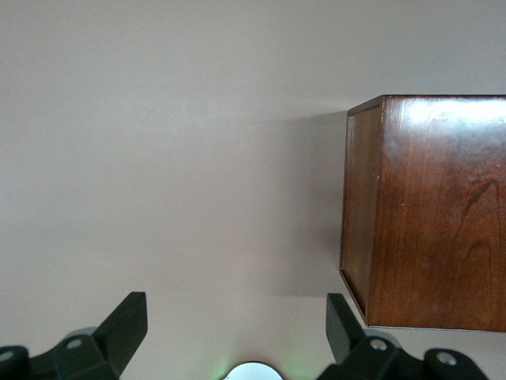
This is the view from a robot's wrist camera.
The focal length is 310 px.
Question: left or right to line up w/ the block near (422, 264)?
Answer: Right

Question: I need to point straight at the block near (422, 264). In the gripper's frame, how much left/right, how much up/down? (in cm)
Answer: Right 25.3 centimeters / down 6.6 centimeters

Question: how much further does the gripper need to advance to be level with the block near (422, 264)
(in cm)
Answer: About 27.5 centimeters

